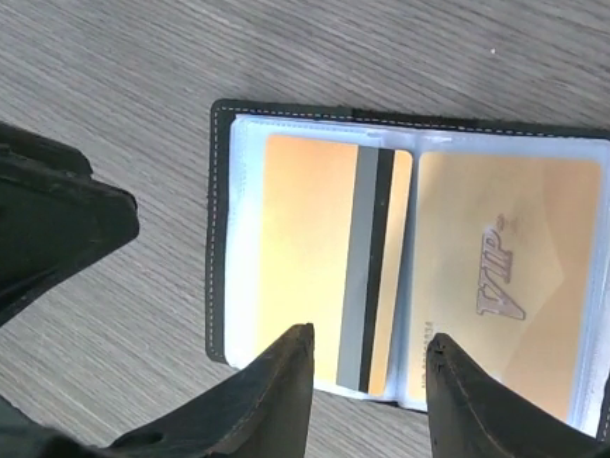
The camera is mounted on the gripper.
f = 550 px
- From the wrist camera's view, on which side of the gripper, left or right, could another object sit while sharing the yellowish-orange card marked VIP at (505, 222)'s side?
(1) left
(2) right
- (2) right
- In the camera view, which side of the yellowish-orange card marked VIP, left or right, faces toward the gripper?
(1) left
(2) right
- (1) left
